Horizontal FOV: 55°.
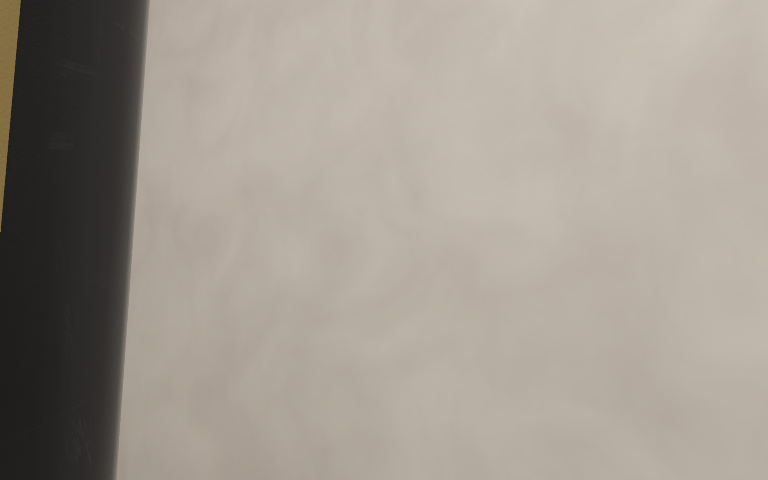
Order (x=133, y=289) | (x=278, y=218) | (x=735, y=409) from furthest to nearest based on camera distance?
(x=133, y=289) > (x=278, y=218) > (x=735, y=409)

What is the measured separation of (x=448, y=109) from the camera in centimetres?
178.7

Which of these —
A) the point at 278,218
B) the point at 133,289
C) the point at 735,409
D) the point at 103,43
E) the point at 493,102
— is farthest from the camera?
the point at 133,289

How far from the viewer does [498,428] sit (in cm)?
160.6

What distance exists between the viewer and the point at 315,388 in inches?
79.05

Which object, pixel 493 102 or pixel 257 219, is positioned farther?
pixel 257 219

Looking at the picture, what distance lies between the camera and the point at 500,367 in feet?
5.31

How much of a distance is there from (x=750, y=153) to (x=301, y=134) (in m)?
1.24

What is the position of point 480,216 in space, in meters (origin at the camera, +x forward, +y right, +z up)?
(1.692, 0.222, 0.054)

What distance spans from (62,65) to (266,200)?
81.70 inches

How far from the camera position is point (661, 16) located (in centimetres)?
144.6

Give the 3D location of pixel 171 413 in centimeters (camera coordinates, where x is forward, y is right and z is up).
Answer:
(246.8, -71.4, -58.3)

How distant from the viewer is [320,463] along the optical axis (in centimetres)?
196.7

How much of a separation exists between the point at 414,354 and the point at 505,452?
0.33 m

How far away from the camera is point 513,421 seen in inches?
62.28

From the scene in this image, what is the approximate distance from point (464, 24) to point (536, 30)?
0.687 feet

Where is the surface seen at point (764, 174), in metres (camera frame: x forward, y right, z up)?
(1.291, 0.669, 0.115)

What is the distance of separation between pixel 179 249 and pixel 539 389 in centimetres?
145.5

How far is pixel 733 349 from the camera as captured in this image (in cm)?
129.7

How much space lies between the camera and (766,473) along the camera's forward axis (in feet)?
4.08

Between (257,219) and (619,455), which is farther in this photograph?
(257,219)

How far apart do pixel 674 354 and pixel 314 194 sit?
42.81 inches

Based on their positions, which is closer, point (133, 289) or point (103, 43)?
point (103, 43)
